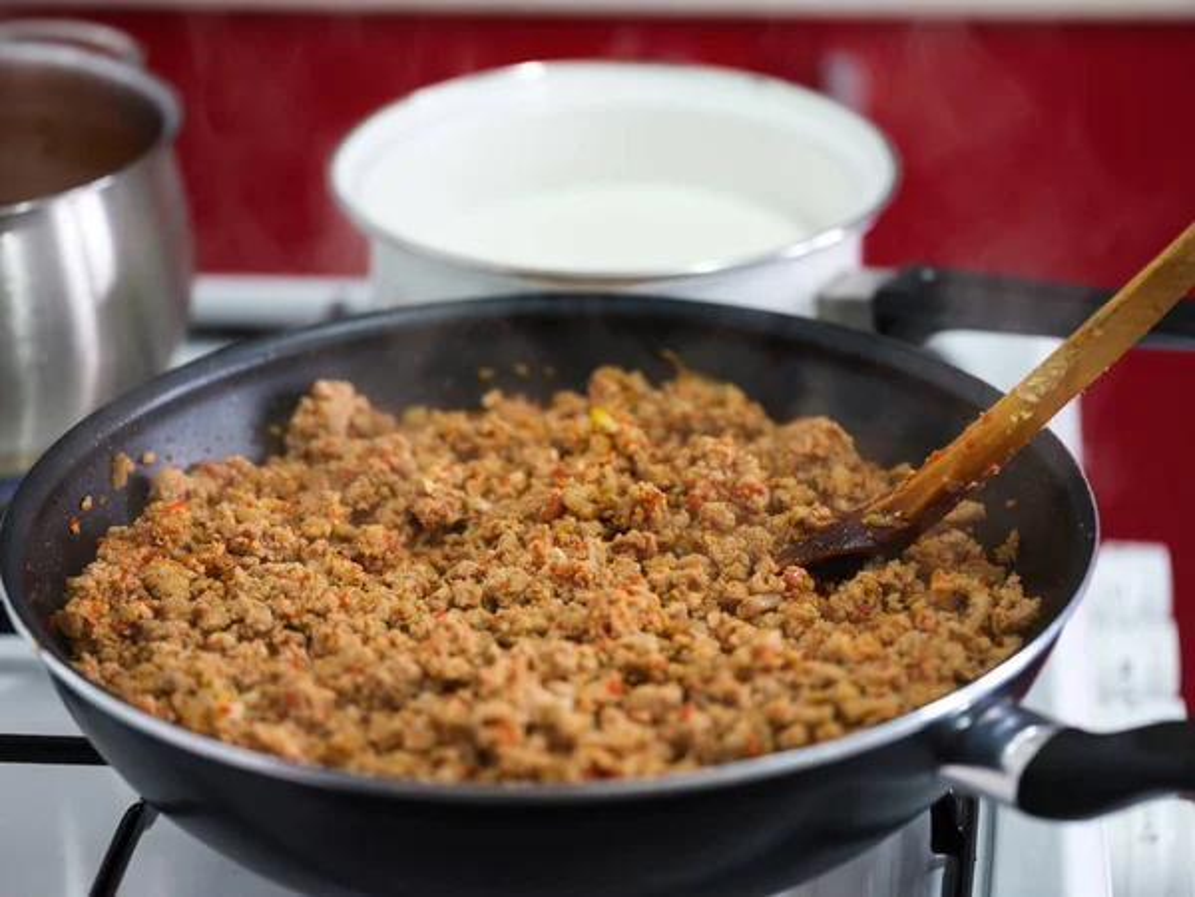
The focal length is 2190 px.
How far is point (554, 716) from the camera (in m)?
0.561
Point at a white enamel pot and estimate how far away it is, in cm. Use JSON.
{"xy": [614, 186], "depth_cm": 88.8}
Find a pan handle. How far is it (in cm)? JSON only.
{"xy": [1070, 764], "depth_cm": 53.9}
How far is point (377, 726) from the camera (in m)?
0.576
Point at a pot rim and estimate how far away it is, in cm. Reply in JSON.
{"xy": [606, 278], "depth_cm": 73.4}
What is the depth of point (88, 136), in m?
0.819
